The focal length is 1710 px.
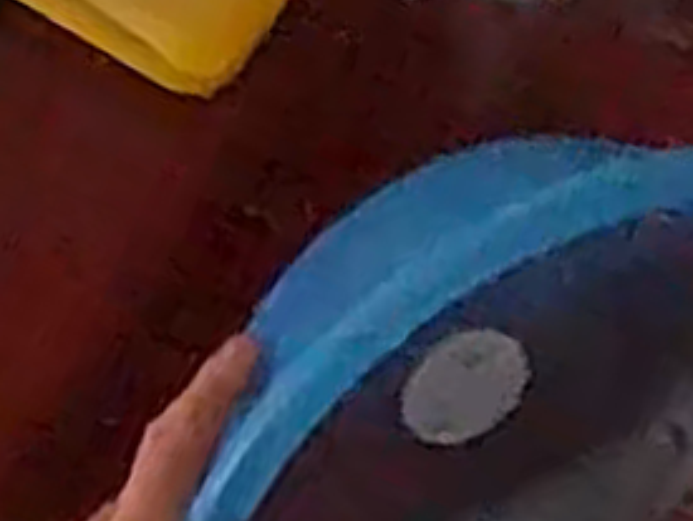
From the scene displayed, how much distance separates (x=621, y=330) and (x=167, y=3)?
203 mm

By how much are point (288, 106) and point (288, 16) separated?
0.034 metres

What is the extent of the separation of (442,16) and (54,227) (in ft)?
0.539

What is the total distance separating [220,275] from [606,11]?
182mm

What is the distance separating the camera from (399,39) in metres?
0.644

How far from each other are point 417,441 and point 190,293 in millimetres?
100

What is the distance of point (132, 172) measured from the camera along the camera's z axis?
2.048ft

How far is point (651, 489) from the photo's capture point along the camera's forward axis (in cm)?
63.6

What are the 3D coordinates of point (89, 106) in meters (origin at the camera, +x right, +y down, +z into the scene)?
(-0.092, -0.055, 0.623)

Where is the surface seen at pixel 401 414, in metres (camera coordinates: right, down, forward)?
(0.020, 0.056, 0.626)

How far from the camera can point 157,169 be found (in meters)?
0.624

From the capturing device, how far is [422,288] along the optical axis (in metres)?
0.476

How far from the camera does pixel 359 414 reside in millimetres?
626

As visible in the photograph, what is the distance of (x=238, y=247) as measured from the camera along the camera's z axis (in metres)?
0.640

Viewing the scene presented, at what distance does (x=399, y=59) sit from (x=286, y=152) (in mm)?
56

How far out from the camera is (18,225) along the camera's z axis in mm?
625

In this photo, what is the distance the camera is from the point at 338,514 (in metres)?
0.624

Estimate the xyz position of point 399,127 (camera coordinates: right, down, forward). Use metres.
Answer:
(0.020, -0.051, 0.658)
